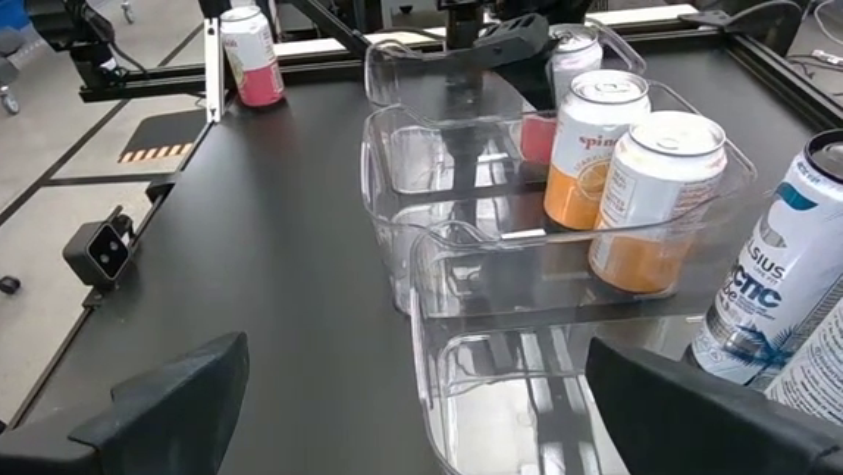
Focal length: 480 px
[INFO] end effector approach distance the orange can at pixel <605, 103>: 27.1 centimetres
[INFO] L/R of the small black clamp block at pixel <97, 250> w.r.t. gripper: left
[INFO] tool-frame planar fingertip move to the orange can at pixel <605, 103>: right by 15.8 centimetres, then up by 4.5 centimetres
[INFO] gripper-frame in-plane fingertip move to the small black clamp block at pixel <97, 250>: left by 26.6 centimetres, then down by 8.4 centimetres
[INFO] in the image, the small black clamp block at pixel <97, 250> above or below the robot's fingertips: above
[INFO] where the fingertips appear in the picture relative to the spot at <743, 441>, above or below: above
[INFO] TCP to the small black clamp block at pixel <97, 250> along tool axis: 31.8 centimetres
